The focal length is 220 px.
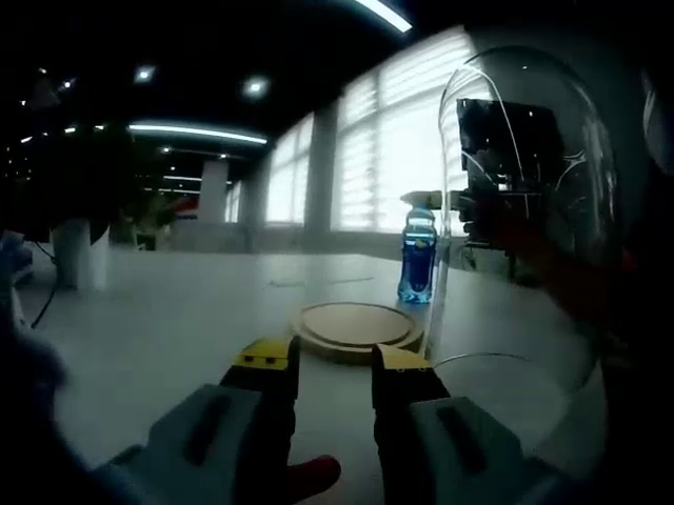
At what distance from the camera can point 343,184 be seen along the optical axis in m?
2.34

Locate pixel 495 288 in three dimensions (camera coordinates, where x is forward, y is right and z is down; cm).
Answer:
(53.8, 45.1, 13.4)

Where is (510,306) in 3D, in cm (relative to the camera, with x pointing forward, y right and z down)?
(36.1, 35.5, 13.4)

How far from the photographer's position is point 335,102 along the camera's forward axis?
2.60 m

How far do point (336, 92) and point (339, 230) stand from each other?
2006 mm

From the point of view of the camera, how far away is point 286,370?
0.08m

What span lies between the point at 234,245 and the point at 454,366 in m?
1.12

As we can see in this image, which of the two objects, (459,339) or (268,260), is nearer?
(459,339)

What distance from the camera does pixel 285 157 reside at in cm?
367.7

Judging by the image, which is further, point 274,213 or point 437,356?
point 274,213

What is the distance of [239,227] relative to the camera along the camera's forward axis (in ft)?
3.62

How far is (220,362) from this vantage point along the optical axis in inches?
6.67

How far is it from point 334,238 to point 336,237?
47 mm

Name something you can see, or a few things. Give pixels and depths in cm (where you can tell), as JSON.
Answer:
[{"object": "worktop", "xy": [180, 326], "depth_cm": 21.8}, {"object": "glass cover", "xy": [527, 210]}]

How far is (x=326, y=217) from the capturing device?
2531mm

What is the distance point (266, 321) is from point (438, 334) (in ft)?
0.80

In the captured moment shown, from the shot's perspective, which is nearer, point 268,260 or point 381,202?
point 268,260

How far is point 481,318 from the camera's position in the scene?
12.43 inches
